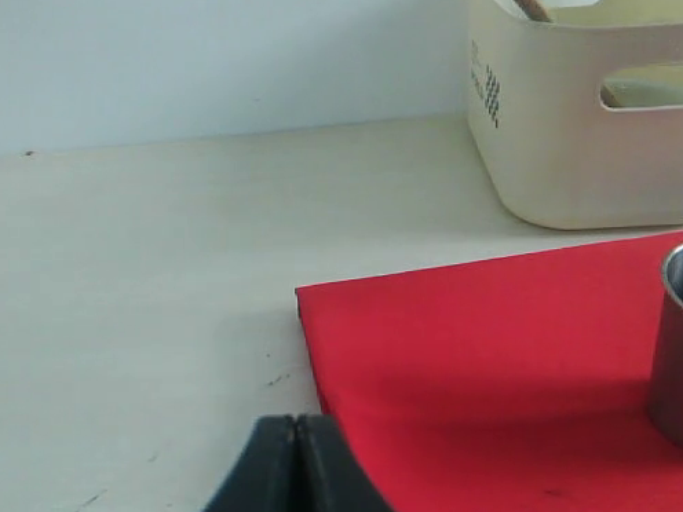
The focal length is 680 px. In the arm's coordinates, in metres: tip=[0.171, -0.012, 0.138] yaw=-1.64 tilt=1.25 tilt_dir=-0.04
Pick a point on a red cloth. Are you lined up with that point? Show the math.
Red cloth: pixel (489, 399)
Going straight down, the gripper lands: below the image
Gap right in the image ≈ 0.082 m
Gap up in the image ≈ 0.155 m
Image right, in the arm's axes = (cos(yaw), sin(yaw)) = (cos(-1.64), sin(-1.64)) = (-0.069, -0.998)
Image up, in the arm's axes = (-sin(yaw), cos(yaw)) = (0.998, -0.069)
Move = gap right × image right + gap up × image up = 0.082 × (-0.069, -0.998) + 0.155 × (0.998, -0.069) = (0.149, -0.093) m
Target = tip + move = (0.171, -0.012) + (0.149, -0.093) = (0.320, -0.105) m
Distance to move = √(0.149² + (-0.093)²) = 0.176 m
Lined up (within 0.02 m)? 0.176 ≥ 0.02, so no
